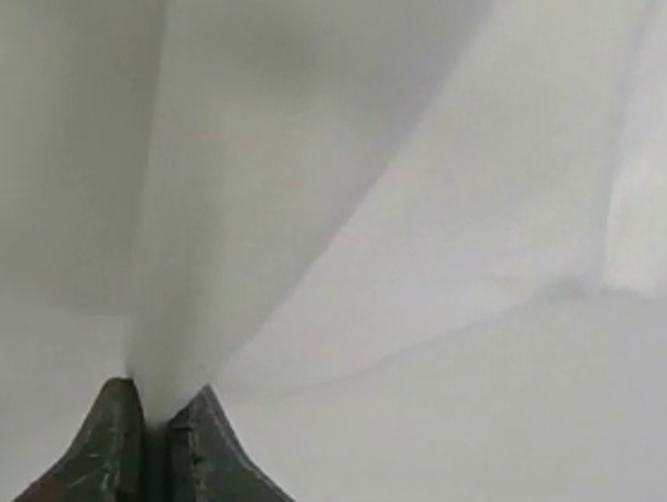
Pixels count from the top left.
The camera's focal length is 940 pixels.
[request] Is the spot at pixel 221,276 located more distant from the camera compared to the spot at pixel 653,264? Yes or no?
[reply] No.
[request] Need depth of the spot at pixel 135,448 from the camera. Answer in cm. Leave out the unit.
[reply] 10.9
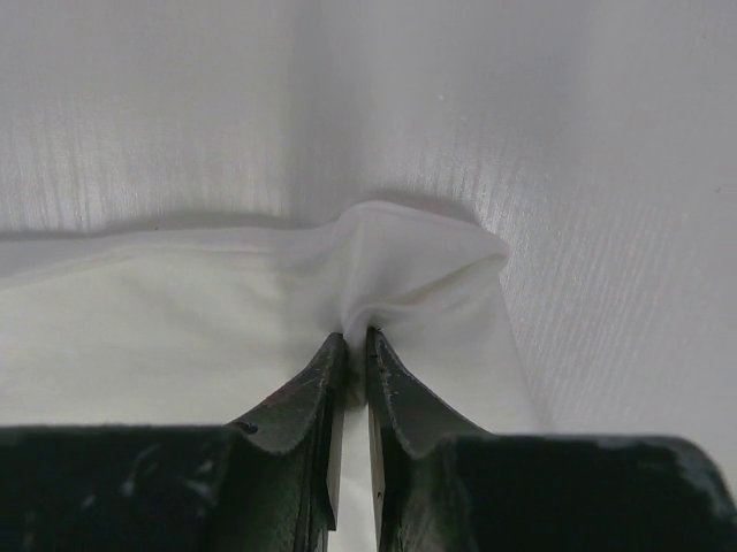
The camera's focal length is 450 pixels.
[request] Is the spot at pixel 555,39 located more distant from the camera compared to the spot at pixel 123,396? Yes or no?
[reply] No.
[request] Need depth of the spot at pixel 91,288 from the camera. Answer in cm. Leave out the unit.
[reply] 13.8
